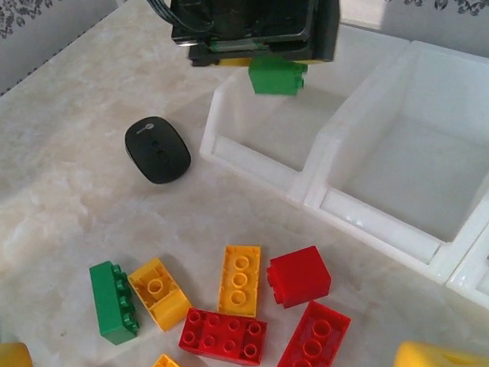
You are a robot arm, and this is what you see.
Query: Tap the black oval mouse on its side nearest the small green lego seen at (274, 75). Does it scoot right or left as the camera sees it?
Result: left
Query: Scanning the image left to right, which of the small green lego seen at (274, 75) or the black oval mouse would the arm reach last?
Result: the small green lego
